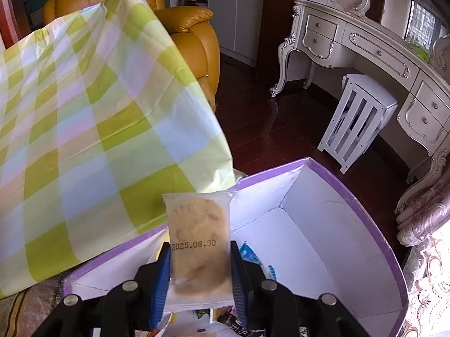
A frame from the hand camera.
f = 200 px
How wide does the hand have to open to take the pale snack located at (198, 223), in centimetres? The pale snack located at (198, 223) has a width of 3.3 centimetres.
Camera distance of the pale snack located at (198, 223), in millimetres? From the viewpoint of this photo, the pale snack located at (198, 223) is 116 millimetres away.
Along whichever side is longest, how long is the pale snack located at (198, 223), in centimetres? The longest side of the pale snack located at (198, 223) is approximately 5.6 centimetres.
